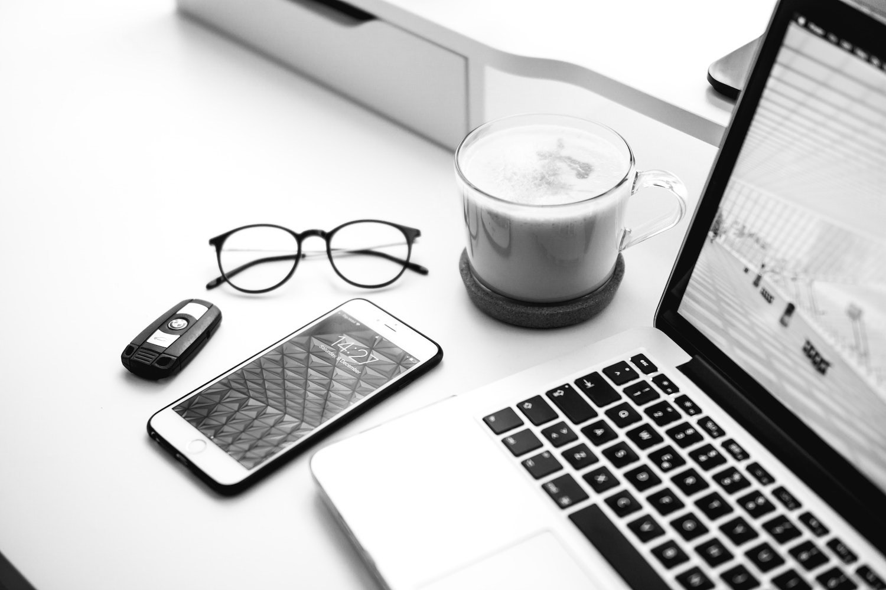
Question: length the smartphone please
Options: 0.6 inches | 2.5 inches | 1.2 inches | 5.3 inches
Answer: 5.3 inches

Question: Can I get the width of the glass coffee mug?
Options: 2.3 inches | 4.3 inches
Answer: 4.3 inches

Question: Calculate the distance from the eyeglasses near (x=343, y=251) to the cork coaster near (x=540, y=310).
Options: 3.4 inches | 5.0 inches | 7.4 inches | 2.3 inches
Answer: 5.0 inches

